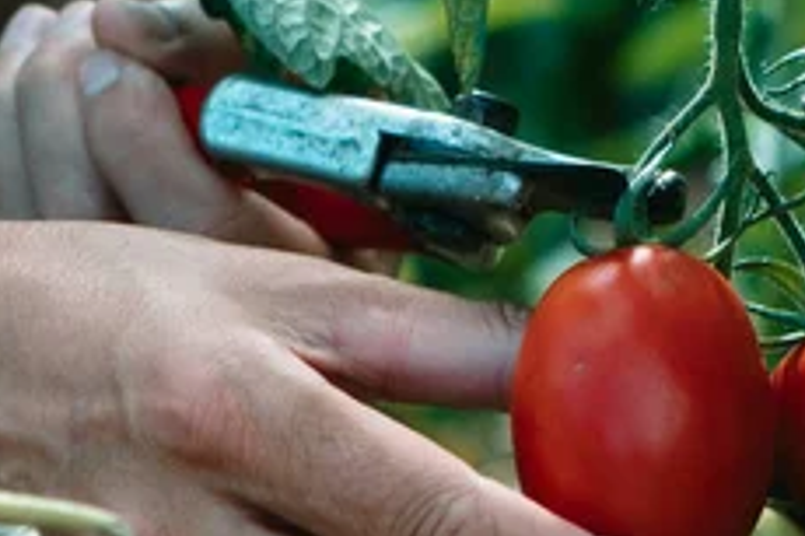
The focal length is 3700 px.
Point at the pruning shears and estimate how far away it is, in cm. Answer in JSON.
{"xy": [407, 169], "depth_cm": 73.8}
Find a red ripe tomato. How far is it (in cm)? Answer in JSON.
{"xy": [645, 404], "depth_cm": 67.5}
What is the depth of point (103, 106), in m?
0.82
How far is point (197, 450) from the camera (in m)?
0.69
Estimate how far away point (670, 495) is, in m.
0.68
